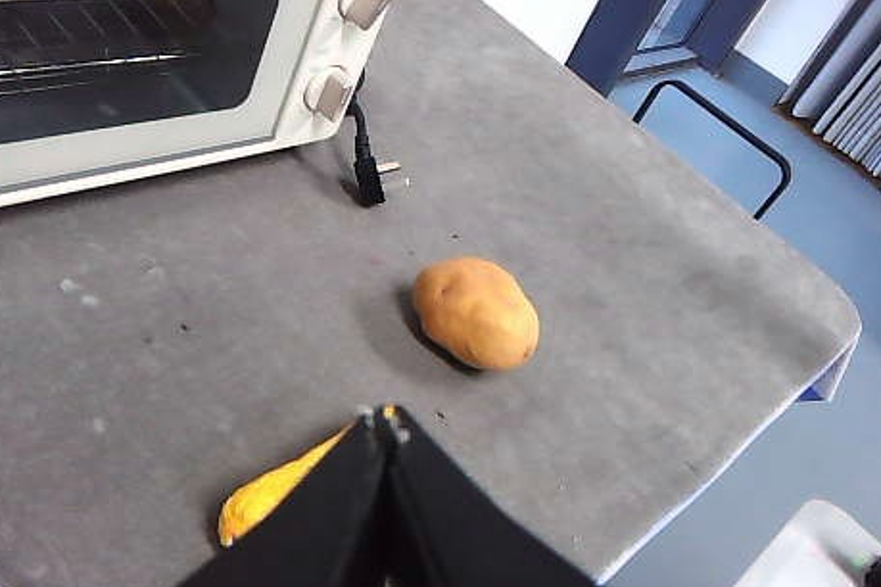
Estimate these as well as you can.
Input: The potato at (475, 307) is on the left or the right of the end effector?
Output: right
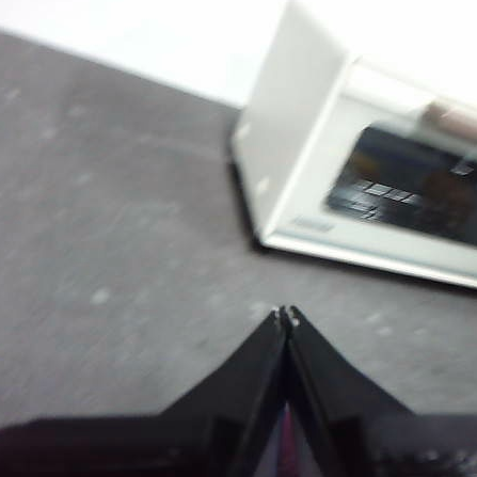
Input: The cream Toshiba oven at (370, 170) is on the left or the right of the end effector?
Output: right
